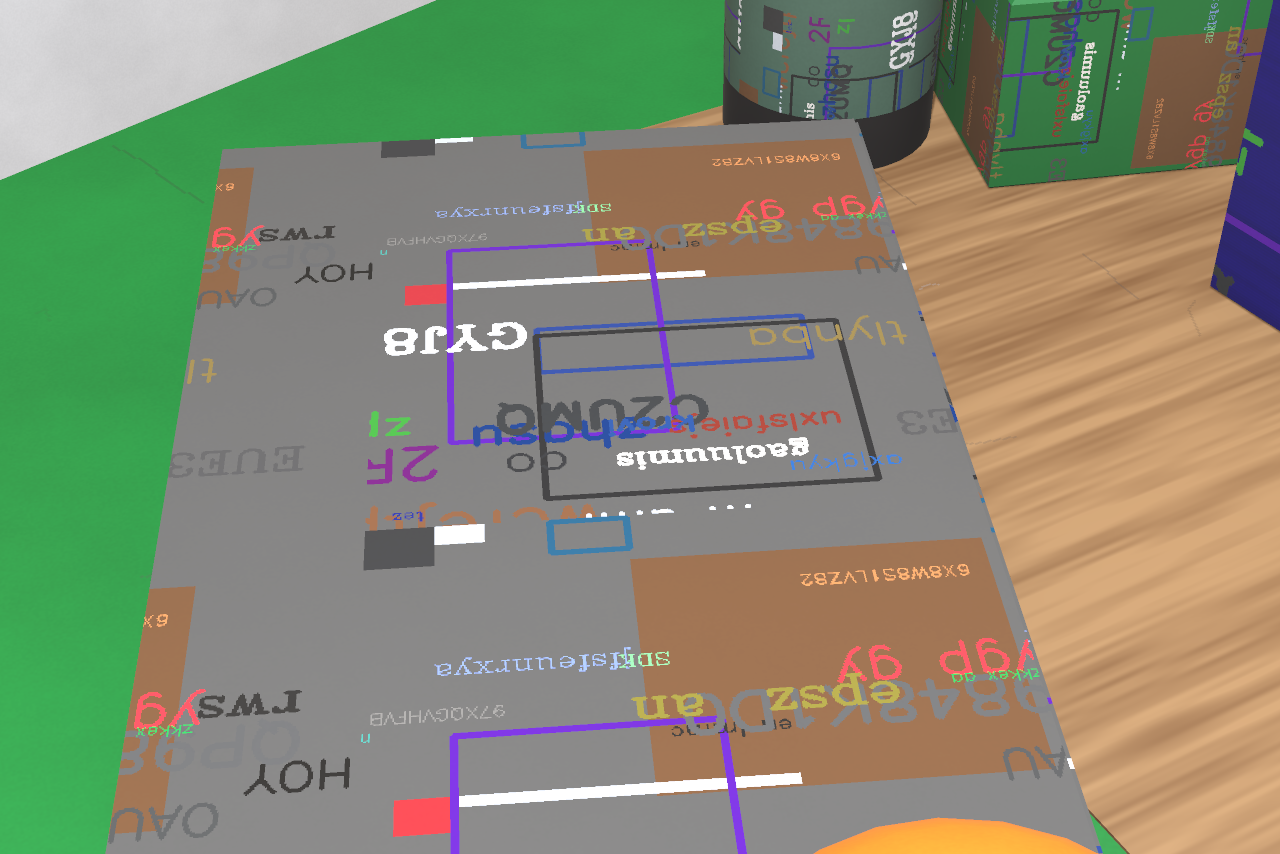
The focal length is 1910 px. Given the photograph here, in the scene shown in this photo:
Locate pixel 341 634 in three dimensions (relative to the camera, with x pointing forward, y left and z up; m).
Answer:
(0.316, 0.049, -0.034)

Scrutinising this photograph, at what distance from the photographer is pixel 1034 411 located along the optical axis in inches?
15.54

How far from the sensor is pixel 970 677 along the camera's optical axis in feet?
1.010

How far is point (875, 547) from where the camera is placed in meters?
0.332

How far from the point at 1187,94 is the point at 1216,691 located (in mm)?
174

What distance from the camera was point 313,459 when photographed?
35.1cm

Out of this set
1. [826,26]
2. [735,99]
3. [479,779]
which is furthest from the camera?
[735,99]

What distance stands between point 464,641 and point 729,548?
50 millimetres

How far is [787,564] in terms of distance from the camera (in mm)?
329

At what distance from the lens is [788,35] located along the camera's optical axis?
446mm

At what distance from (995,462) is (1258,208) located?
0.084m

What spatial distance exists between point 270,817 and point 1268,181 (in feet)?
0.807

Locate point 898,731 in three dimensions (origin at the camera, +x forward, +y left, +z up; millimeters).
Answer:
(299, -40, -48)

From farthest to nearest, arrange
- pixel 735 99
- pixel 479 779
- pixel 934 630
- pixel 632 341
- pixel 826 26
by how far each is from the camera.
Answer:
pixel 735 99, pixel 826 26, pixel 632 341, pixel 934 630, pixel 479 779

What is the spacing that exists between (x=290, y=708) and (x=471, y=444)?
0.070 m

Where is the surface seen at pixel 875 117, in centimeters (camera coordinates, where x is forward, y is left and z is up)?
(45.9, -5.6, 7.4)

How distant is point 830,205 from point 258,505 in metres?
0.146

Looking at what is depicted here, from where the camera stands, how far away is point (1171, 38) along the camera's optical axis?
1.450 feet

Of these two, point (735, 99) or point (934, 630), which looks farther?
point (735, 99)

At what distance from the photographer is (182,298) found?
0.429 metres

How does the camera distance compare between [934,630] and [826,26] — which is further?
[826,26]

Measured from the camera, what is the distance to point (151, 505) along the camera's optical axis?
375mm
